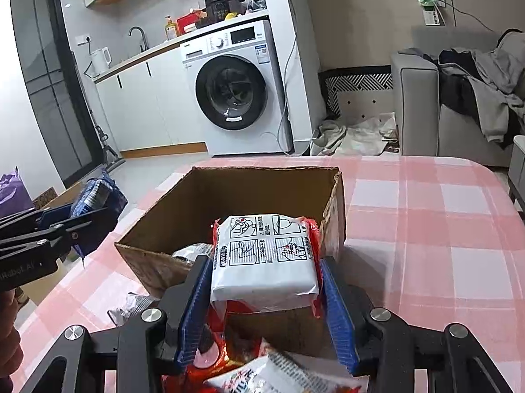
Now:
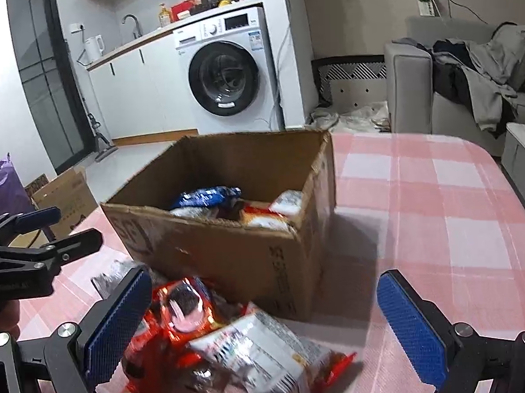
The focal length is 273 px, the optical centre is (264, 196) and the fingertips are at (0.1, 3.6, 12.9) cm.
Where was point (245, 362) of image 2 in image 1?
out of view
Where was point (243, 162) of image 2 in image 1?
[255, 198]
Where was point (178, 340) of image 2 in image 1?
[195, 375]
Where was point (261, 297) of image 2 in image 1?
[272, 335]
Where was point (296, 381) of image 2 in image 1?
out of view
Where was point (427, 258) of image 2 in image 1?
[432, 290]
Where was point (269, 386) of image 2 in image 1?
out of view
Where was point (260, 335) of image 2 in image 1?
[272, 375]
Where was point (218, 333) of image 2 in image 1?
[233, 372]
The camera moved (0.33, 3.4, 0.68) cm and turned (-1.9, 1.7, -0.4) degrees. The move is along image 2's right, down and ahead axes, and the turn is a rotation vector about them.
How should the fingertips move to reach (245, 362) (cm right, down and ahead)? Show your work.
In image 1: out of view, so can't triangulate
Depth ≈ 16.0 cm
Right of the camera ≈ -1.3 cm
Down from the camera ≈ 11.2 cm
From the fingertips = (right, down, depth) − fingertips = (-1.3, 11.2, 16.0) − (0.1, 3.6, 12.9) = (-1.4, 7.6, 3.1) cm
Between the fingers? no
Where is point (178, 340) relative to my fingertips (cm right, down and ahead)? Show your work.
In image 1: (195, 375)
Lens distortion: too large to triangulate
Depth ≈ 20.0 cm
Right of the camera ≈ -7.4 cm
Down from the camera ≈ 12.2 cm
From the fingertips = (right, down, depth) − fingertips = (-7.4, 12.2, 20.0) − (0.1, 3.6, 12.9) = (-7.5, 8.6, 7.1) cm
Between the fingers? no
